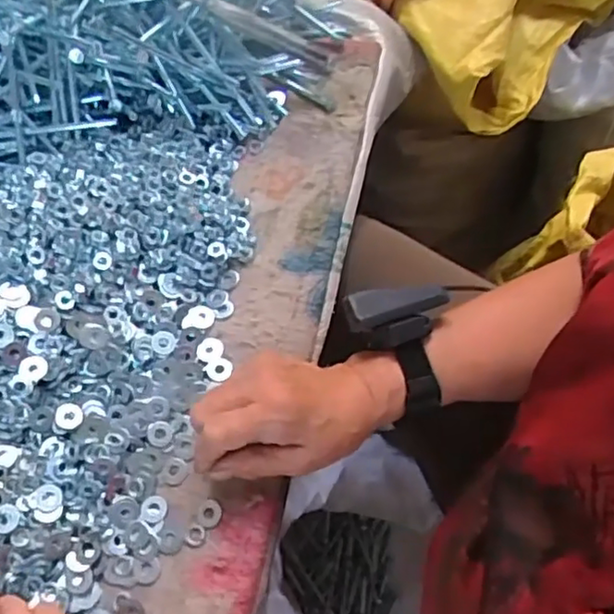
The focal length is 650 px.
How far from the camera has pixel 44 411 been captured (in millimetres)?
474

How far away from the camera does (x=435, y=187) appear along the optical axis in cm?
90.6

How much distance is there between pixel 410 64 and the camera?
0.66m

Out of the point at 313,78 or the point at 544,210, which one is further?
the point at 544,210

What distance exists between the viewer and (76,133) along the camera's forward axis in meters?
0.55

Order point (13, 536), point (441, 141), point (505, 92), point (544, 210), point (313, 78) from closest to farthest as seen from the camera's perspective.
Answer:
point (13, 536), point (313, 78), point (505, 92), point (441, 141), point (544, 210)

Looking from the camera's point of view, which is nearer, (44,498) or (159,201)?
(44,498)

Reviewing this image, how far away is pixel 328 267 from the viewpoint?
0.52 meters

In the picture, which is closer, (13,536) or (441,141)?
(13,536)

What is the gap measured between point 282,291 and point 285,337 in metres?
0.04

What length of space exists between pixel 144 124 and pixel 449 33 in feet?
1.02

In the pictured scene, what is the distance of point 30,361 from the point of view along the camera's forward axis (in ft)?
1.55

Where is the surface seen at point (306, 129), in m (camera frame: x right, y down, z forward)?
(-0.001, -0.157, 0.571)

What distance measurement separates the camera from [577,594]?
297 mm

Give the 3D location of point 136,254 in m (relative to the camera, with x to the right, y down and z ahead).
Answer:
(-0.136, -0.042, 0.509)

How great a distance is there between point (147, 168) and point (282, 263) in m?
0.14

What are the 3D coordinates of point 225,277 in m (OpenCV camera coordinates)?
(-0.068, -0.024, 0.531)

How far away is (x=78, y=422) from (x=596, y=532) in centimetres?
34.1

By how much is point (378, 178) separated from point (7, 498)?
0.60m

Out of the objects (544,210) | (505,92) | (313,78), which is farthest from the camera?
(544,210)

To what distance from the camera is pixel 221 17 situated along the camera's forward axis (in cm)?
56.4

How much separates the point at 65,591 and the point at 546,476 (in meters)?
0.32

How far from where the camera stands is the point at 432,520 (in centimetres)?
64.1
